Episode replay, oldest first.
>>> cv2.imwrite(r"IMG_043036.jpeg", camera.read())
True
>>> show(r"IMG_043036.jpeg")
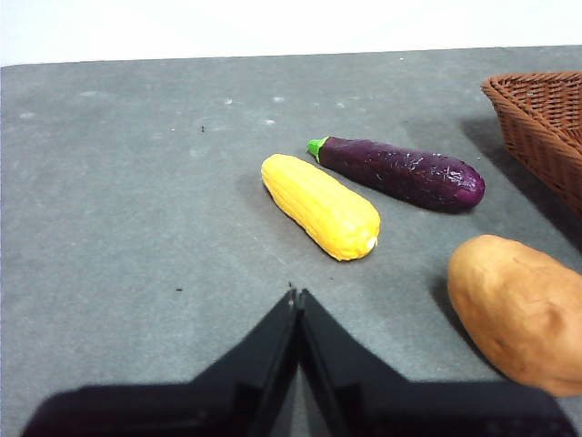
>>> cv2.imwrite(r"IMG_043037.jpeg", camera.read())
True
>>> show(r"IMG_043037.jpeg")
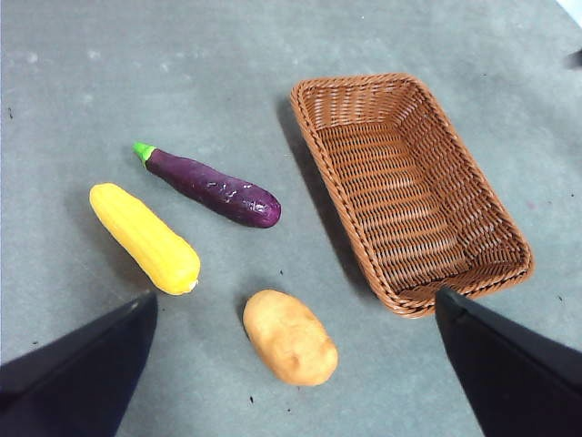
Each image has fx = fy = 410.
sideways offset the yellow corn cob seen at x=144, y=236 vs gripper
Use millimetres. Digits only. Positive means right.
-135
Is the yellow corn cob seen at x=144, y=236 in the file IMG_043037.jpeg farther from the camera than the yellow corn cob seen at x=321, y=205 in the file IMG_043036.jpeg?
Yep
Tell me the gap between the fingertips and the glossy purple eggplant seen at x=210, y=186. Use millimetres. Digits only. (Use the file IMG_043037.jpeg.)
300
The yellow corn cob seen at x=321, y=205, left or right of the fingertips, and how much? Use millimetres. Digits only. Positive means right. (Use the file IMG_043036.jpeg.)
16
